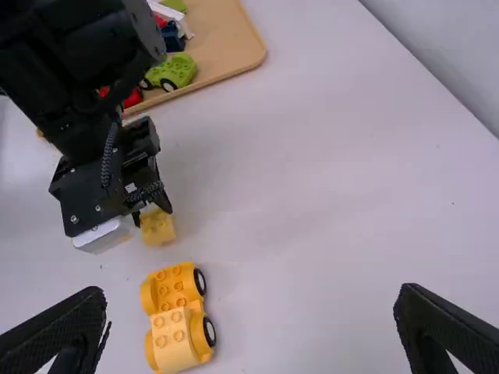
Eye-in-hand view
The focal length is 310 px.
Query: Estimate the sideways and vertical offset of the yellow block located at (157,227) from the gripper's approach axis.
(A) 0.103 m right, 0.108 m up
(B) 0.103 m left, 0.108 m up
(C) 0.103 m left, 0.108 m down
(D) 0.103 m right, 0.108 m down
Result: C
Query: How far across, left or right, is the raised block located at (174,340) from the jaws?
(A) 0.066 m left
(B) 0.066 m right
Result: A
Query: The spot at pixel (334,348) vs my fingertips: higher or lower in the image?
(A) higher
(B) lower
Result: B
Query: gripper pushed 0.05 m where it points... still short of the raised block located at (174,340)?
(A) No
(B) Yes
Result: B
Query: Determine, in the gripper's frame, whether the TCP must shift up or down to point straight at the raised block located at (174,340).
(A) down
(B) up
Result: A
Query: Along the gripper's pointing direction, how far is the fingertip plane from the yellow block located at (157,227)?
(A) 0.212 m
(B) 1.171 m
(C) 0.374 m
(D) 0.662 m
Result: A
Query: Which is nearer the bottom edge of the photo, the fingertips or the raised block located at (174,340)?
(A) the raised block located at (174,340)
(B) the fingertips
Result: A
